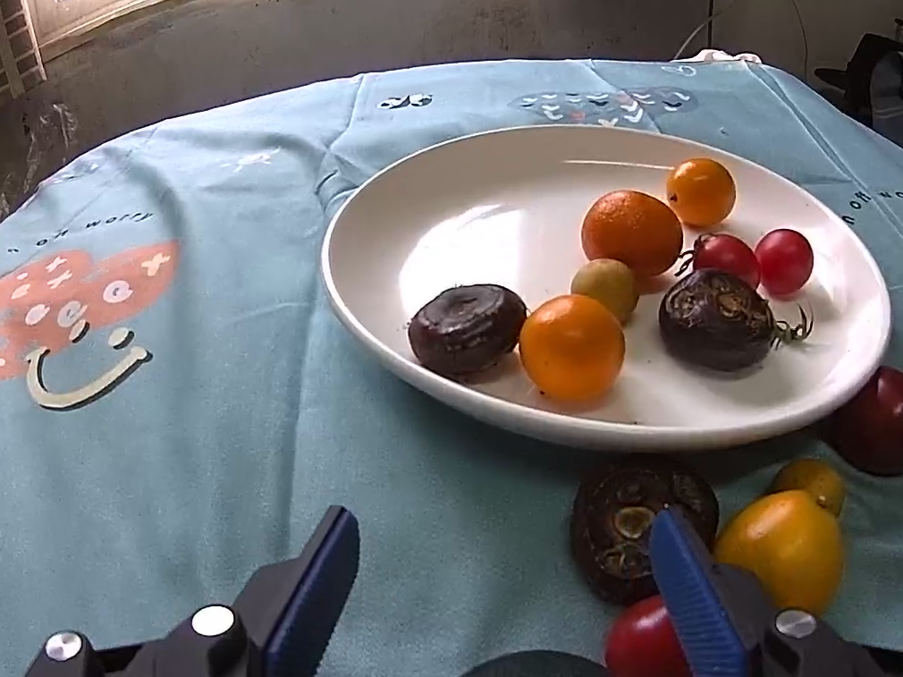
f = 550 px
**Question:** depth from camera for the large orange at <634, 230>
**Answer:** Close to 21.8cm.

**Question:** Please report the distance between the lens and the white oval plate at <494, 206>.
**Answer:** Roughly 29.4cm from the viewpoint.

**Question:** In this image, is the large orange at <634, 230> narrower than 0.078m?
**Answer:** yes

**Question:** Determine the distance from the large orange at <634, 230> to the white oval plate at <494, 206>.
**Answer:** Around 10.1cm, point to point.

